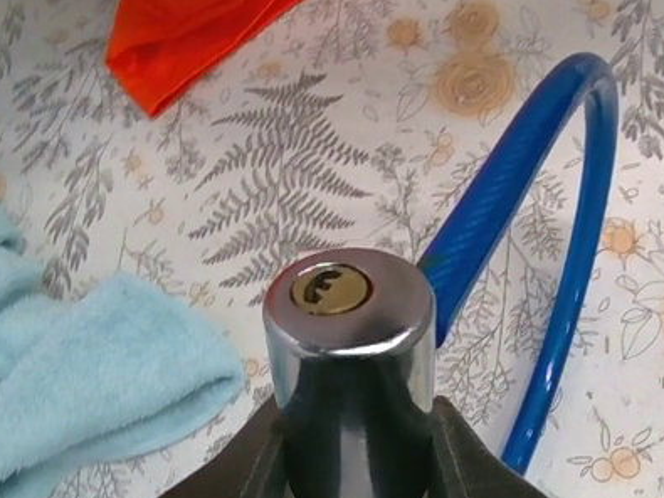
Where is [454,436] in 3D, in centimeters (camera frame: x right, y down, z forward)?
(2.0, 3.0, 11.3)

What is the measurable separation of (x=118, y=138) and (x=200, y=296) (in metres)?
0.126

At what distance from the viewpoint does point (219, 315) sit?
37.5 centimetres

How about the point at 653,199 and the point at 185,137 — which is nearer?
the point at 653,199

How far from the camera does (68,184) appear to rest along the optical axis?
0.442 meters

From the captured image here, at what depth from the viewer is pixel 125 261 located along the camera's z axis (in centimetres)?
40.6

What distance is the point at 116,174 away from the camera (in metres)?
0.435

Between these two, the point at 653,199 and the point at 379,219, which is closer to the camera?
the point at 653,199

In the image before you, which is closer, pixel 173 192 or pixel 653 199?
pixel 653 199

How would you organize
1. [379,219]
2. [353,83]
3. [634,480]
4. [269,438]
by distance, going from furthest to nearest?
1. [353,83]
2. [379,219]
3. [634,480]
4. [269,438]

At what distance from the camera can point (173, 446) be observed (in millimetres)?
348

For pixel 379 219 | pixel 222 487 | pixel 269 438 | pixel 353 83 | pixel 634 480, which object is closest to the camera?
pixel 222 487

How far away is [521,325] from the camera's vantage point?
327mm

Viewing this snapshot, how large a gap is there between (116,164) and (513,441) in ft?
0.916

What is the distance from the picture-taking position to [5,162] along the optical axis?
0.465 metres

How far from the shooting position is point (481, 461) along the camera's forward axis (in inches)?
3.97

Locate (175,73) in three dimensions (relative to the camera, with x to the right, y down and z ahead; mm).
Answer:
(-93, -105, 452)

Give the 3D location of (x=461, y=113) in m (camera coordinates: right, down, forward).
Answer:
(0.069, -0.071, 0.387)

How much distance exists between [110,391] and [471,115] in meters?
0.228

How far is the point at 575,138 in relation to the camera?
362mm

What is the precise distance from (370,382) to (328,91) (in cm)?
33.0

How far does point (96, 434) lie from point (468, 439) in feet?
0.878

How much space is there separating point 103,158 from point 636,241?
303 mm
